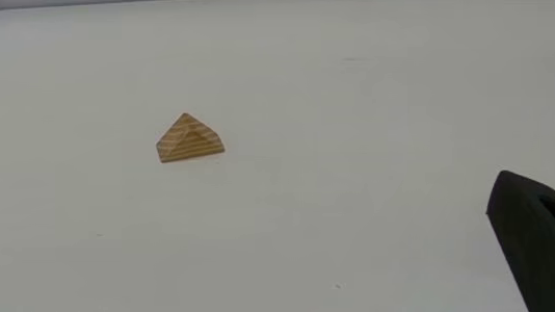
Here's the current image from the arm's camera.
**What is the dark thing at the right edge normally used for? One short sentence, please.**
It looks like part of the gripper, which is normally used for grasping and picking up objects.

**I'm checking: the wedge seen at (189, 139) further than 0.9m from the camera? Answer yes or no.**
No.

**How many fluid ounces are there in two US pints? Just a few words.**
32 US fluid ounces

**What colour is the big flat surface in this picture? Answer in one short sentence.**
The surface is a pale greyish white.

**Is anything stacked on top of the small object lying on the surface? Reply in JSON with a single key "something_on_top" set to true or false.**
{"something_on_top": false}

